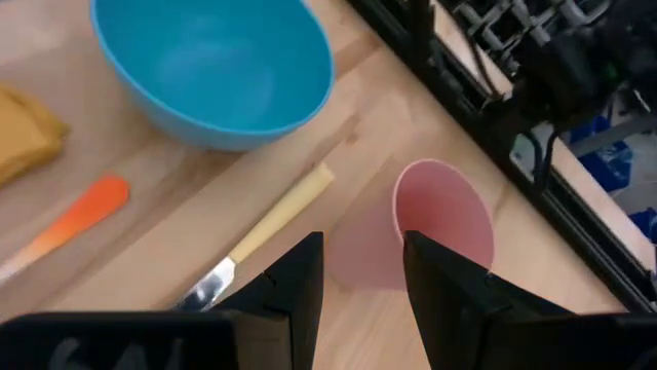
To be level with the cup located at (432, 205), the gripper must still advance 120 mm.
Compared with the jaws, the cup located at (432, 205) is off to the right.
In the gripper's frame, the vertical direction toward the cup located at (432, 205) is down.
